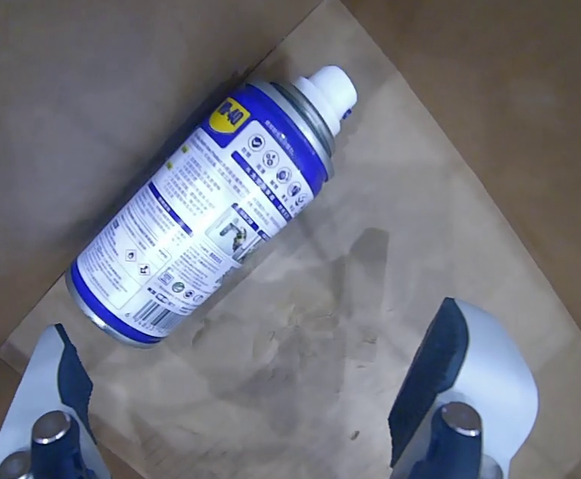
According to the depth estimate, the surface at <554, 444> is 19.2 centimetres from the camera.
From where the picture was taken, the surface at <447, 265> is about 17.2 centimetres away.
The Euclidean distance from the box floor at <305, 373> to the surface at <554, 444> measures 14.7 centimetres.
